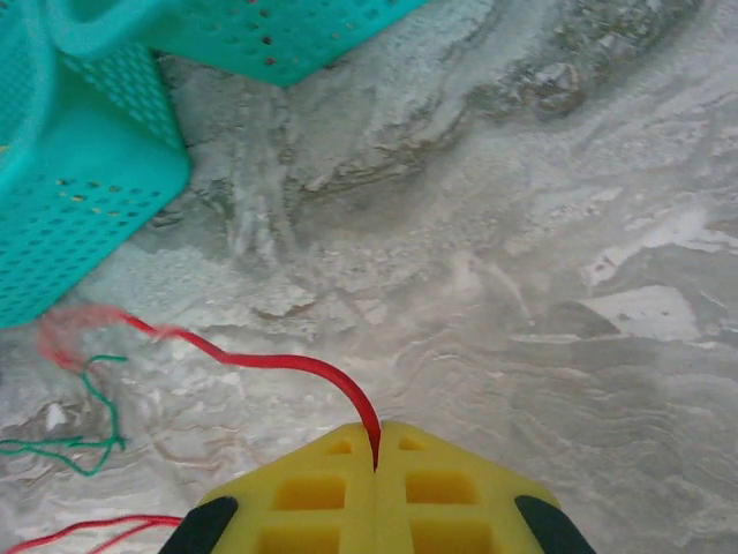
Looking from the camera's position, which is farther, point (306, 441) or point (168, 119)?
point (168, 119)

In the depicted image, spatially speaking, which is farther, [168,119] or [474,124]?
[168,119]

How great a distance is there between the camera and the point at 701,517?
146 mm

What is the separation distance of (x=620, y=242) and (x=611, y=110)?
54 millimetres

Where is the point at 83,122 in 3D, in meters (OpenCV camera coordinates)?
(-0.124, -0.067, 0.192)

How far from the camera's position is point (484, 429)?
0.18 m

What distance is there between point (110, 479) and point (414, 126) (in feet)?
0.91

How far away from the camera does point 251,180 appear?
257mm

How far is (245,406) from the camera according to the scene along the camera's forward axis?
237mm

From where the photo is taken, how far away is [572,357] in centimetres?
17.0

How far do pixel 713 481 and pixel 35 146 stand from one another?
0.882ft

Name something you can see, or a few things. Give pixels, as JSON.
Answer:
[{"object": "red cable", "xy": [268, 361]}, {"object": "thin green cable", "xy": [81, 443]}]

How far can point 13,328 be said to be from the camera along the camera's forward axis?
0.35 m

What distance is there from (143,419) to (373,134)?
0.704 ft

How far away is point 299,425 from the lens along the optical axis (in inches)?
8.67

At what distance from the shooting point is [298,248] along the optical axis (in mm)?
236

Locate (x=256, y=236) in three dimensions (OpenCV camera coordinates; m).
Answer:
(-0.063, -0.023, 0.250)

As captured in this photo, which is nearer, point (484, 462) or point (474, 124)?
point (484, 462)
